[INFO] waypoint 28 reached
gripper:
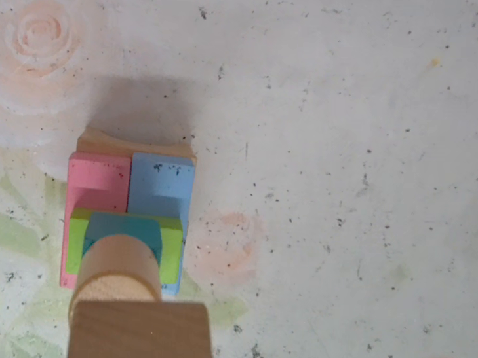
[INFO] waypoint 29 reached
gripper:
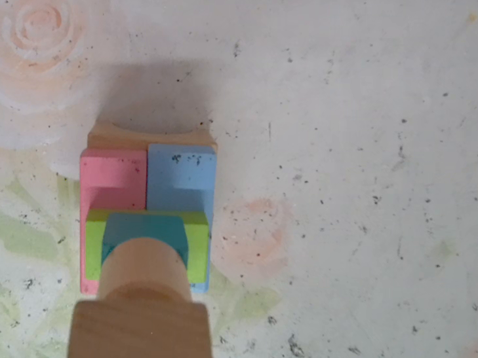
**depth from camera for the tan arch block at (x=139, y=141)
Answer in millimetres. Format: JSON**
{"answer_mm": 192}

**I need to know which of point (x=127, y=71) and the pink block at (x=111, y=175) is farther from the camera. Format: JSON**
{"answer": "point (x=127, y=71)"}

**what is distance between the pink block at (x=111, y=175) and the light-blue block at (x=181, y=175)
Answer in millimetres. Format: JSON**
{"answer_mm": 30}

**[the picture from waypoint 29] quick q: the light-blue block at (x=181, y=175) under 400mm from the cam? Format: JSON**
{"answer": true}

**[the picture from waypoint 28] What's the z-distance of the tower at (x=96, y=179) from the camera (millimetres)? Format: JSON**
{"answer_mm": 193}

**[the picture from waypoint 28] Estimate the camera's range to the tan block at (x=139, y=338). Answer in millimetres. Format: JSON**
{"answer_mm": 93}

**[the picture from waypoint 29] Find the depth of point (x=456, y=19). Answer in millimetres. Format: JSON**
{"answer_mm": 239}

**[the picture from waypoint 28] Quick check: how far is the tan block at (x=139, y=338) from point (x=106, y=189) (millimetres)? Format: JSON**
{"answer_mm": 113}

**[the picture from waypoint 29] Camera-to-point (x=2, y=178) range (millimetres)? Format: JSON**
{"answer_mm": 213}

